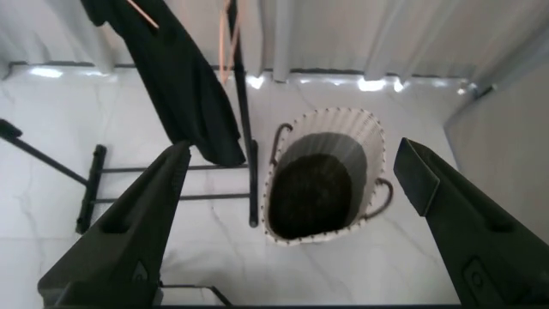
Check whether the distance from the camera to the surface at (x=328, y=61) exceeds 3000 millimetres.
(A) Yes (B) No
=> B
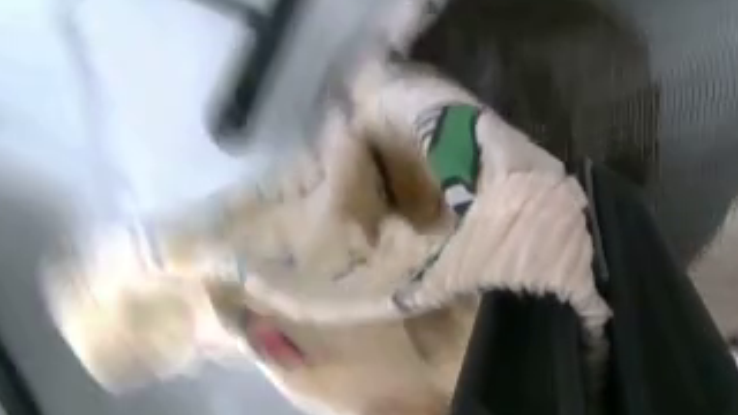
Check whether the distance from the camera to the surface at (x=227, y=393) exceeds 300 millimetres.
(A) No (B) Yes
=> B
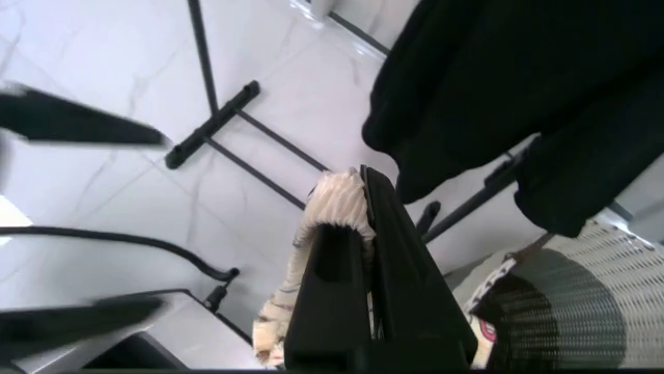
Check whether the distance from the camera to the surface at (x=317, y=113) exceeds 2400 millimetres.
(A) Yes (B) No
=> B
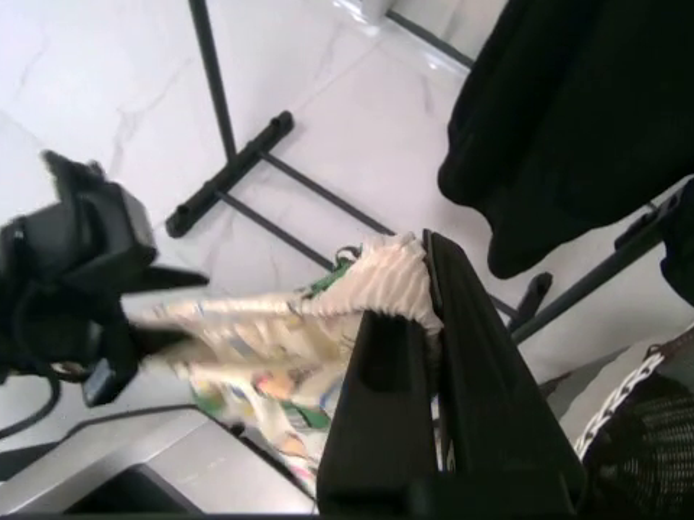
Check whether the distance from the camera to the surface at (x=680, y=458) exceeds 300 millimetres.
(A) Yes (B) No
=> A
